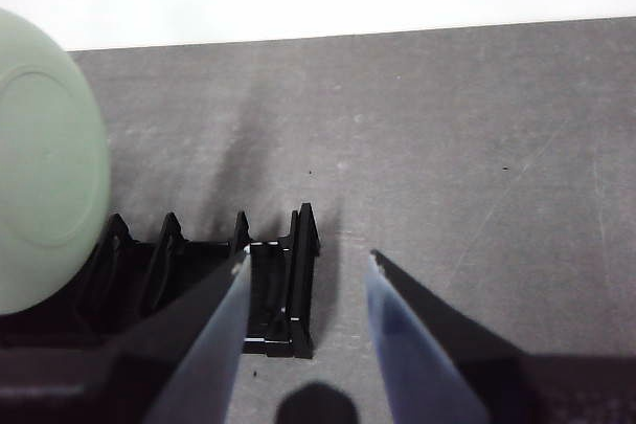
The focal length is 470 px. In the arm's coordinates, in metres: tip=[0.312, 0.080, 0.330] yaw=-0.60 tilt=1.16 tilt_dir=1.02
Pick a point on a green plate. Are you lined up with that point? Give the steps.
Green plate: pixel (29, 157)
Where the gripper would land if it went straight down: below the picture
Gap right in the picture: about -0.188 m
Gap up in the picture: about 0.144 m
Picture right, in the arm's axes = (cos(yaw), sin(yaw)) = (cos(-0.60), sin(-0.60)) = (0.825, -0.565)
Picture up, in the arm's axes = (-sin(yaw), cos(yaw)) = (0.565, 0.825)
Move = gap right * picture right + gap up * picture up = -0.188 * (0.825, -0.565) + 0.144 * (0.565, 0.825) = (-0.074, 0.225) m
New position = tip + move = (0.312, 0.080) + (-0.074, 0.225) = (0.238, 0.305) m
Length of the move = sqrt((-0.074)^2 + 0.225^2) = 0.237 m
Lined up (within 0.02 m)? 0.237 >= 0.02, so no
